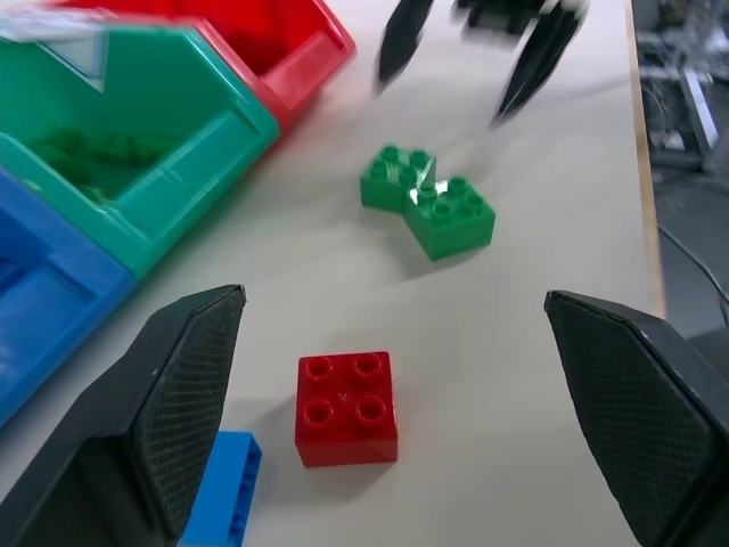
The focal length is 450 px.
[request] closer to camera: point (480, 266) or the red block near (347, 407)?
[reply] The red block near (347, 407) is nearer.
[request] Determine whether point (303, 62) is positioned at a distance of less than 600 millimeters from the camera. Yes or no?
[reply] Yes
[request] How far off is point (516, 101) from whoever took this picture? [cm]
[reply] Looks like 25.5 centimeters.
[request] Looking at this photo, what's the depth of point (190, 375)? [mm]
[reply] About 71 millimeters from the camera.
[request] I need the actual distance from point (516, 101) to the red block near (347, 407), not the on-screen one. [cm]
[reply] ~20.2 centimeters
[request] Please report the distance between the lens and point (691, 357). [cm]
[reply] Approximately 6.8 centimeters.
